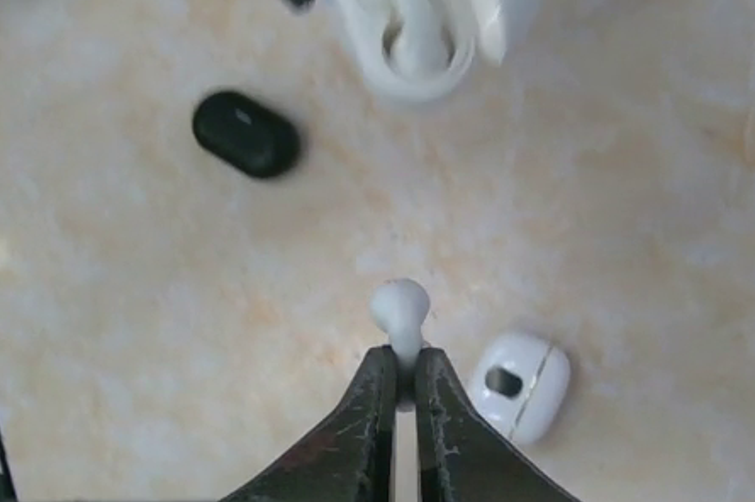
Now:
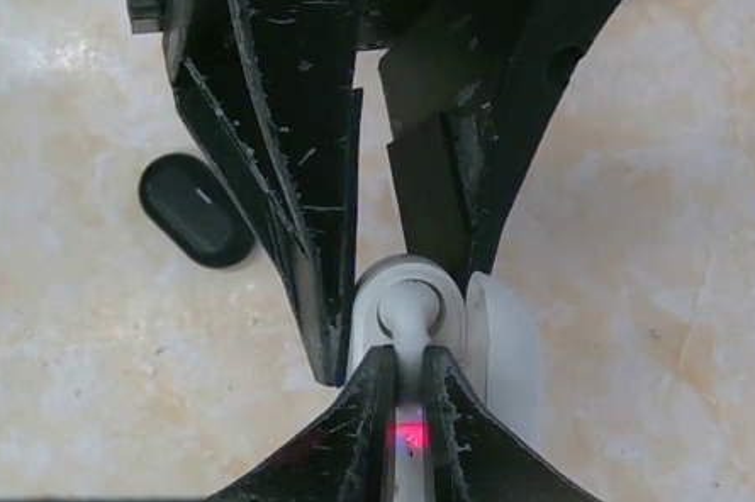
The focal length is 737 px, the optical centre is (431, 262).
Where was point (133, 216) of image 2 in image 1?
[197, 158]
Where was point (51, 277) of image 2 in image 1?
[145, 228]
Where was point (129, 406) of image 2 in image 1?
[229, 321]
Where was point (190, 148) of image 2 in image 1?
[231, 87]
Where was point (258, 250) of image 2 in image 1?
[306, 157]
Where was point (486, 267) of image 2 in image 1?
moved
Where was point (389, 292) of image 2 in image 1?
moved
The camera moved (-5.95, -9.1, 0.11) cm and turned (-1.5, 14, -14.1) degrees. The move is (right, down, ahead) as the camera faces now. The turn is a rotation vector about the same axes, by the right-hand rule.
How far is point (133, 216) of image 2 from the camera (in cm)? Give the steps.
Same point in image 1: (197, 158)
Lens distortion: small
Corrected for the turn = (197, 158) rotated by (1.5, -14, 14.1) degrees = (18, 41)
Shift in y = 41 - 216 = -175 px
Pixels from centre = 41 - 262 = -221 px
Depth = (focal length * move down - pixels from centre * move ahead) / shift = (737 * (-9.1) - (-221) * 0.11) / (-175) = (-6706.7 - (-24.31)) / (-175) = -6682.39 / (-175) = 38.2 cm
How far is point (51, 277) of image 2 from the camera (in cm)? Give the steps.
Same point in image 1: (145, 228)
Lens distortion: small
Corrected for the turn = (145, 228) rotated by (1.5, -14, 14.1) degrees = (-65, 100)
Shift in y = 100 - 277 = -177 px
Pixels from centre = 100 - 262 = -162 px
Depth = (focal length * move down - pixels from centre * move ahead) / shift = (737 * (-9.1) - (-162) * 0.11) / (-177) = (-6706.7 - (-17.82)) / (-177) = -6688.88 / (-177) = 37.8 cm
